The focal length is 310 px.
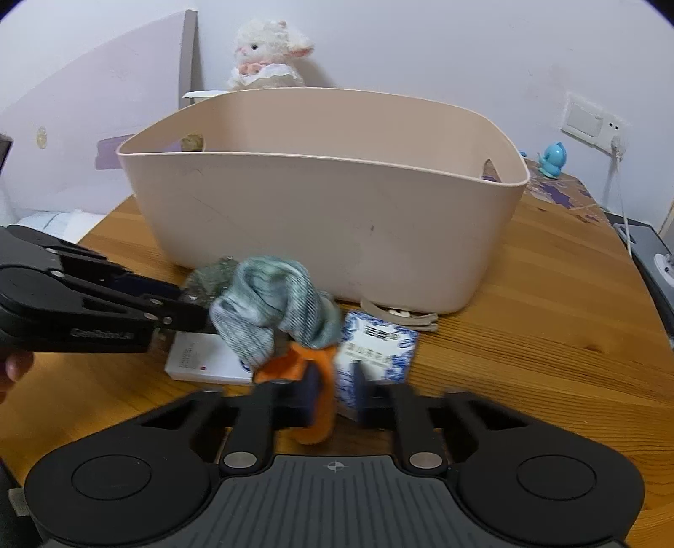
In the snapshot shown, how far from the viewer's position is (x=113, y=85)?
1.710 feet

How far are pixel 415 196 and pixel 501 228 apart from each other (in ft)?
0.203

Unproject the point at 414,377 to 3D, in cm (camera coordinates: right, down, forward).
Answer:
(5.1, 5.3, 20.1)

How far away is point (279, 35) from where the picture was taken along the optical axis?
408mm

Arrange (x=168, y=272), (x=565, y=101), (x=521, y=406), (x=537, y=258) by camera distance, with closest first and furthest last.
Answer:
(x=521, y=406), (x=168, y=272), (x=537, y=258), (x=565, y=101)

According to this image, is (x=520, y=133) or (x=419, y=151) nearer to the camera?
(x=419, y=151)

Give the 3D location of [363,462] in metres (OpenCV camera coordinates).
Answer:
(0.005, 0.034, 0.058)

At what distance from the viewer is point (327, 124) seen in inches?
12.57

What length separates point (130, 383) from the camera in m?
0.188

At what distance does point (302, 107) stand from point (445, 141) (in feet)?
0.537

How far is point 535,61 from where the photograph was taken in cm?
37.8

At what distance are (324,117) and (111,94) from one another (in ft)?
2.309

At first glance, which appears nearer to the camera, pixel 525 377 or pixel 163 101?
pixel 525 377

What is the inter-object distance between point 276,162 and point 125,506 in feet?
0.510

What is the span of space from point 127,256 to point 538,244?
18.19 inches

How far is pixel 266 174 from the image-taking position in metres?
0.157

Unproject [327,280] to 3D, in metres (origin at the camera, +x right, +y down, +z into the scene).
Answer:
(-0.007, -0.011, 0.217)

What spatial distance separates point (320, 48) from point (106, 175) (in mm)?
692

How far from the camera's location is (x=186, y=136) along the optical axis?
27.2 centimetres

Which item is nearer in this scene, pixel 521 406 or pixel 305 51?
pixel 521 406

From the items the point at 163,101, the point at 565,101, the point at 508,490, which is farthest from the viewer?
the point at 163,101

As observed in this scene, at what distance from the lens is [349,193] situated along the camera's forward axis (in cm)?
15.7

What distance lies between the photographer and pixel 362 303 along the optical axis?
8.70 inches
